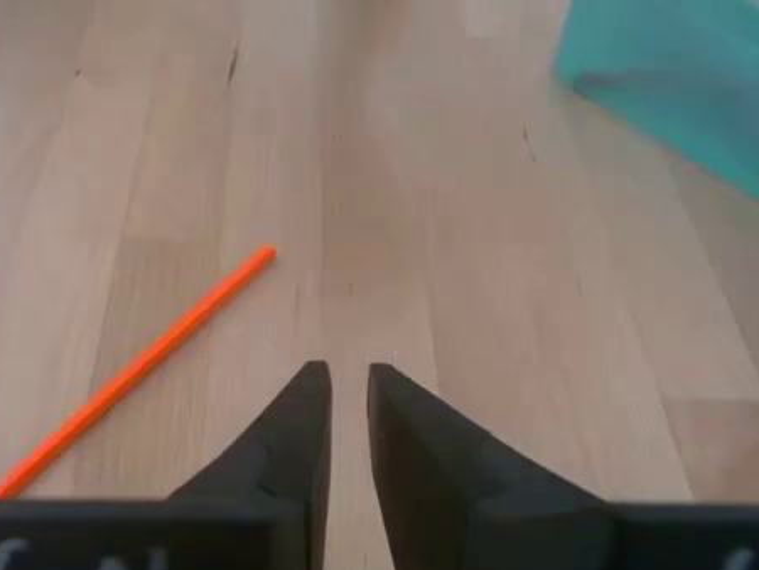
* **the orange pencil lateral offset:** left by 0.110 m
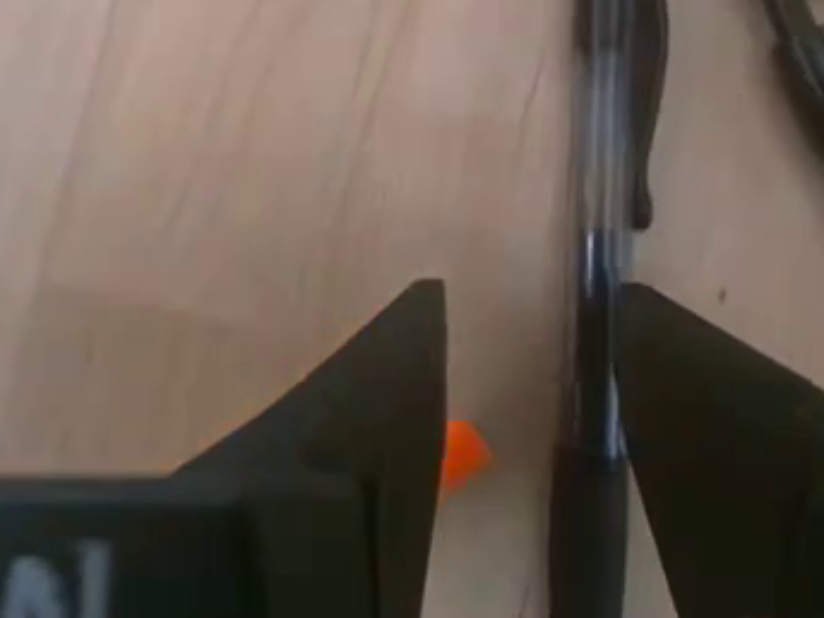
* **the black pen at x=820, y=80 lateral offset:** right by 0.045 m
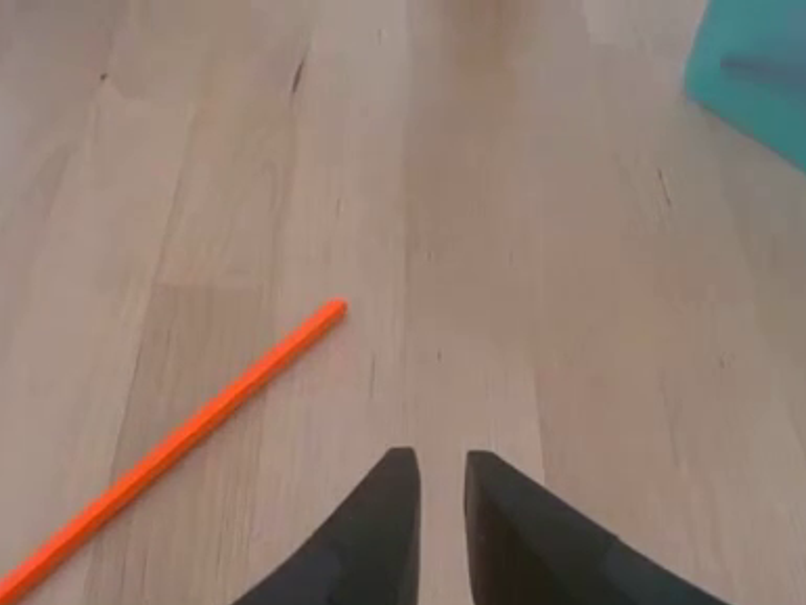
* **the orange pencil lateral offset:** left by 0.113 m
